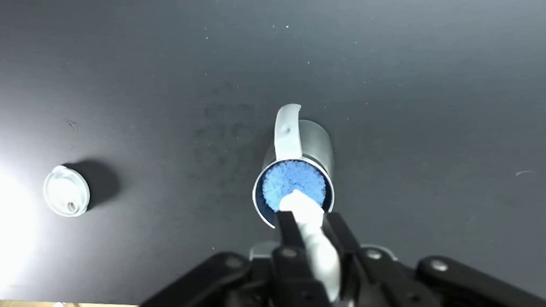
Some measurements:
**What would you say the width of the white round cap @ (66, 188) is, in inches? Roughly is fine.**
4 inches

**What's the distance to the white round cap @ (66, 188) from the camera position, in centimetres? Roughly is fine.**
70 centimetres

